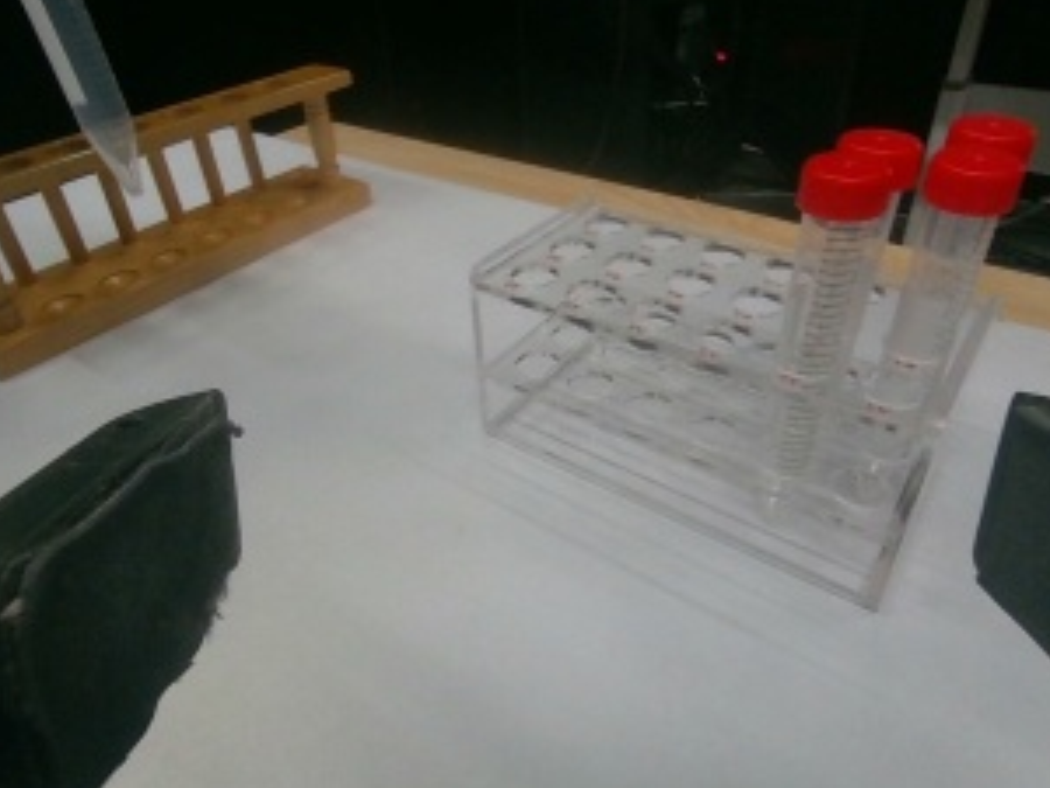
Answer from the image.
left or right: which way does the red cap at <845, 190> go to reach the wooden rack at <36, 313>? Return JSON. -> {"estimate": "left"}
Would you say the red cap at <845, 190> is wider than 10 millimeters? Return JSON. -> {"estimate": true}
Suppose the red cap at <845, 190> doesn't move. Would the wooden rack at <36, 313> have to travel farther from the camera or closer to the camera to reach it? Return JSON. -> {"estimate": "closer"}
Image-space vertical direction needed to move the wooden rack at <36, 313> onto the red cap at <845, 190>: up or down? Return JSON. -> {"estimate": "up"}
